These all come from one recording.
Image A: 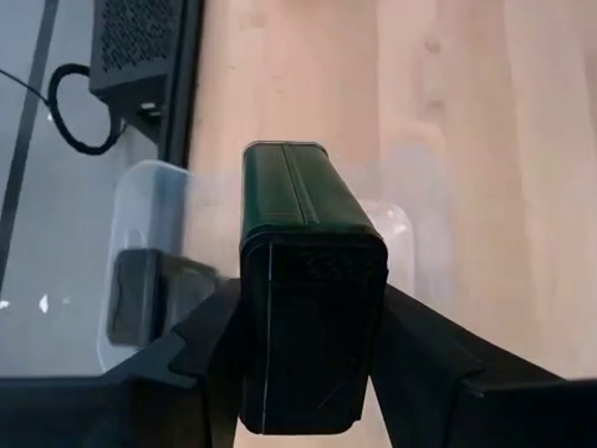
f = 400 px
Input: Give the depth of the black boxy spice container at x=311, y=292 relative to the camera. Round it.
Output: 8 cm.
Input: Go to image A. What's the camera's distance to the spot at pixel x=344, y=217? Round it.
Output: 9 cm.
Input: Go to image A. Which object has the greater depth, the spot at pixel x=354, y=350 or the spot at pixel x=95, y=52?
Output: The spot at pixel x=95, y=52.
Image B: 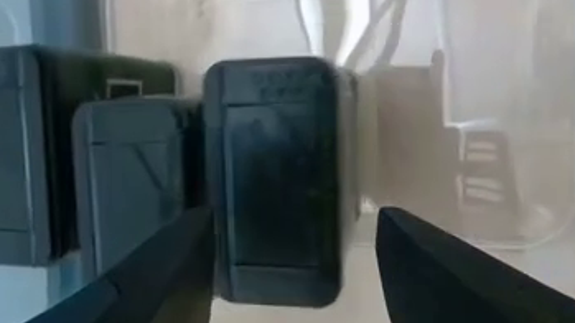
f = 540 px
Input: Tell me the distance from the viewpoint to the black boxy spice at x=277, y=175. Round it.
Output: 12 cm.
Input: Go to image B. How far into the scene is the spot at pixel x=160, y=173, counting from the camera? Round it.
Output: 12 cm.
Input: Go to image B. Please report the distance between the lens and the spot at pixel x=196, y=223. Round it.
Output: 9 cm.
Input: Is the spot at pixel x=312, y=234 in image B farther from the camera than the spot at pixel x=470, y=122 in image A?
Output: No.
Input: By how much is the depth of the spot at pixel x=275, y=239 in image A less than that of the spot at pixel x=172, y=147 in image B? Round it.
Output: 4 cm.
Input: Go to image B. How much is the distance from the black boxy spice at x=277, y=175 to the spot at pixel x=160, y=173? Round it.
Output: 3 cm.
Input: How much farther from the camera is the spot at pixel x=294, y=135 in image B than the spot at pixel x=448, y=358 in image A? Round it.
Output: 5 cm.
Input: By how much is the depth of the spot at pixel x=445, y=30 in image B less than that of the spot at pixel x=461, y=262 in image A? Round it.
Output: 9 cm.
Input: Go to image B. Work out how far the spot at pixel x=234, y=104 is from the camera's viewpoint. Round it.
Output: 12 cm.
